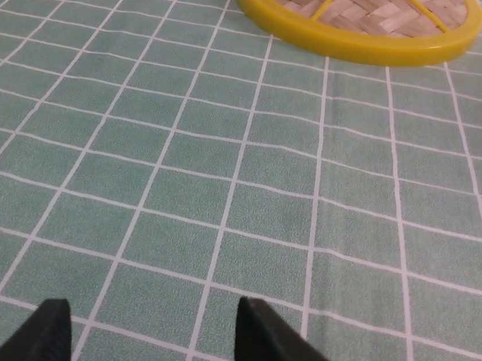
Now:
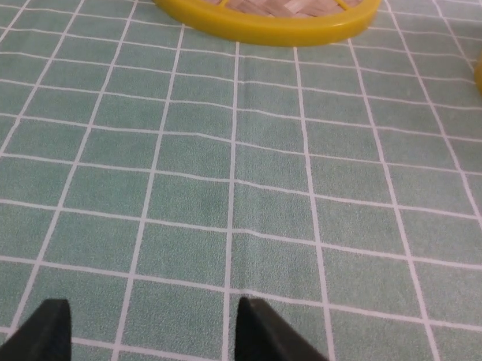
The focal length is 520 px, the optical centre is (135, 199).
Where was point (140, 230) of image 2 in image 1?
[219, 239]
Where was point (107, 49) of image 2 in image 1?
[194, 55]
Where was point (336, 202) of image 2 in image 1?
[425, 231]
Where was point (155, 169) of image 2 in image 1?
[236, 179]
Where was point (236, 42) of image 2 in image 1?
[326, 57]
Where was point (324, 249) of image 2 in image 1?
[409, 278]
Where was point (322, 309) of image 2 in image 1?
[405, 340]
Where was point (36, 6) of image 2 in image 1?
[126, 8]
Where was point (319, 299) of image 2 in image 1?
[402, 329]
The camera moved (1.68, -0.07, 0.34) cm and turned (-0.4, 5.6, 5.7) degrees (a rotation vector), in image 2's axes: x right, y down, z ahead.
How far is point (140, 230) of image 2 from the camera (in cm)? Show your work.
Same point in image 1: (219, 239)
Lens distortion: small
Without the rotation = (219, 239) rotated by (0.4, -5.6, -5.7) degrees = (171, 229)
Shift in x = 171 − 140 = 31 px
Pixels from centre = 171 − 135 = 36 px
Depth = (focal length × move right − pixels from centre × move ahead) ÷ shift = (520 × 1.68 − 36 × 0.34) ÷ 31 = (873.6 − 12.24) ÷ 31 = 861.36 ÷ 31 = 27.8 cm
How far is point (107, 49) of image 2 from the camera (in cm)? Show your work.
Same point in image 1: (194, 55)
Lens distortion: small
Without the rotation = (194, 55) rotated by (0.4, -5.6, -5.7) degrees = (128, 49)
Shift in x = 128 − 107 = 21 px
Pixels from centre = 128 − 135 = -7 px
Depth = (focal length × move right − pixels from centre × move ahead) ÷ shift = (520 × 1.68 − (-7) × 0.34) ÷ 21 = (873.6 − (-2.38)) ÷ 21 = 875.98 ÷ 21 = 41.7 cm
